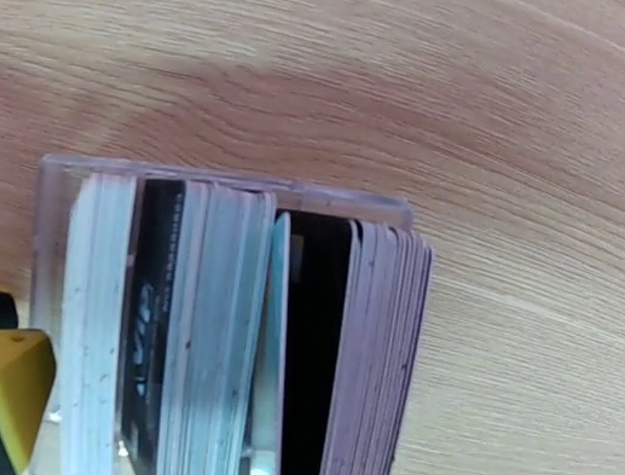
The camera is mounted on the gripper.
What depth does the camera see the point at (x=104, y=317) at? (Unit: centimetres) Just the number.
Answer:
11.8
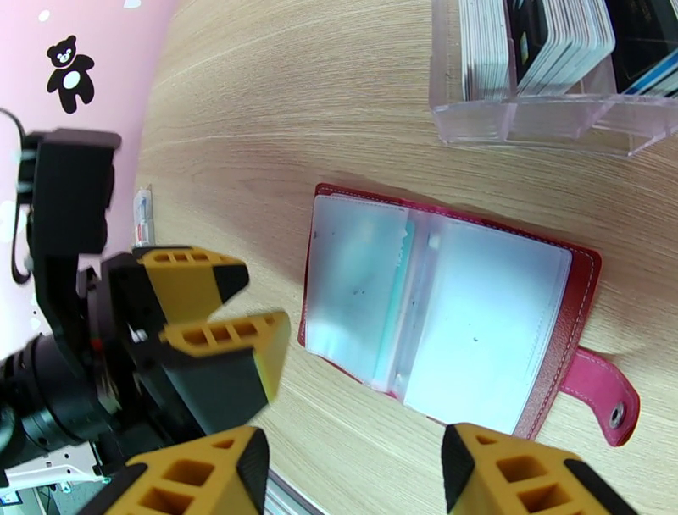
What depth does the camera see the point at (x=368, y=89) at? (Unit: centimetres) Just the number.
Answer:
18.5
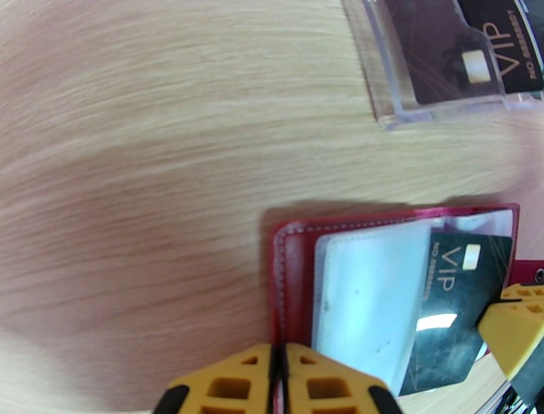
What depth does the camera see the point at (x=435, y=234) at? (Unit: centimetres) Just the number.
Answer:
9.8
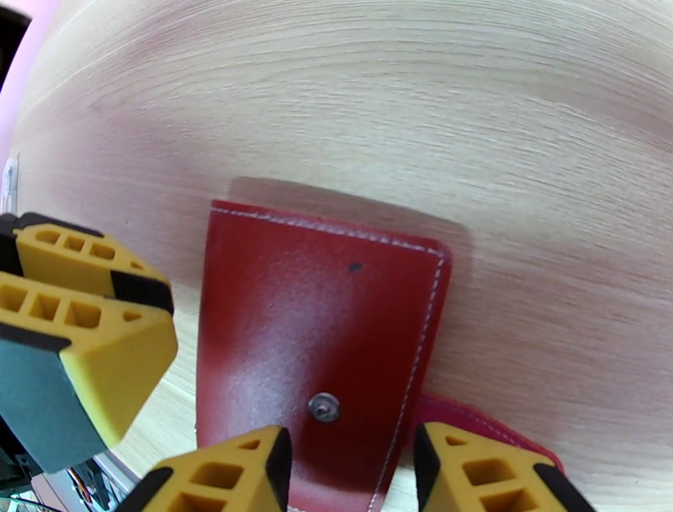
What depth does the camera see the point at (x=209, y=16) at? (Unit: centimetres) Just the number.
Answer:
12.1
